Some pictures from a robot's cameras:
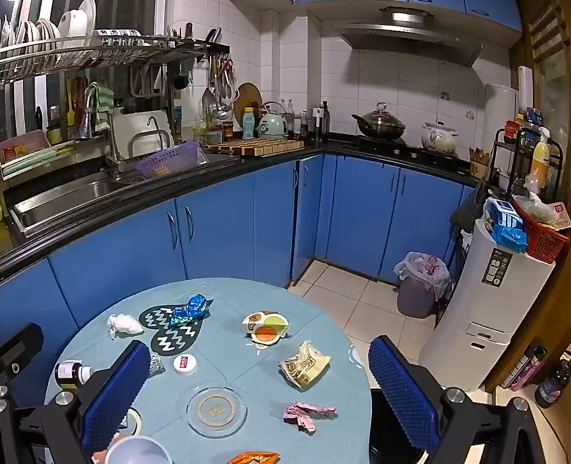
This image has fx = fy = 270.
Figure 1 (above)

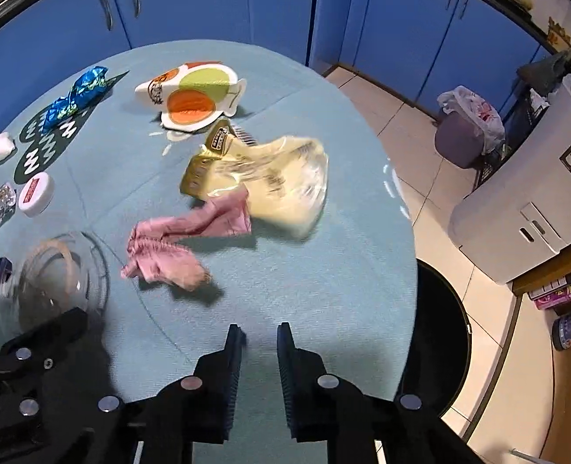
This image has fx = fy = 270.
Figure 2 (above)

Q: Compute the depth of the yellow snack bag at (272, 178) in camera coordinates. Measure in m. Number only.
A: 0.133
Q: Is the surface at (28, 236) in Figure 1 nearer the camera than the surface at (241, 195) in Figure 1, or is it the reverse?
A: surface at (28, 236) in Figure 1
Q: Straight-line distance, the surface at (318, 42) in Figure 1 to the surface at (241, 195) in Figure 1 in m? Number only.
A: 1.539
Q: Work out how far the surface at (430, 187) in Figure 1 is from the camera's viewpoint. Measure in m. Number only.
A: 1.298
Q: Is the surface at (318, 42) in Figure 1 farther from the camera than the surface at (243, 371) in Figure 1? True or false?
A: True
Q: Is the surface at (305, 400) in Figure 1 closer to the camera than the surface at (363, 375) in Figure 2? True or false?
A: False
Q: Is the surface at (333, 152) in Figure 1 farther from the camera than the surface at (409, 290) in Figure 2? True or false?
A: True
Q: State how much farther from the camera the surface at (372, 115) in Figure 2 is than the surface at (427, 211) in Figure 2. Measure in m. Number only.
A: 0.209
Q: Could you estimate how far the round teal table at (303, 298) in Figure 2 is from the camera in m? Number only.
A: 0.135
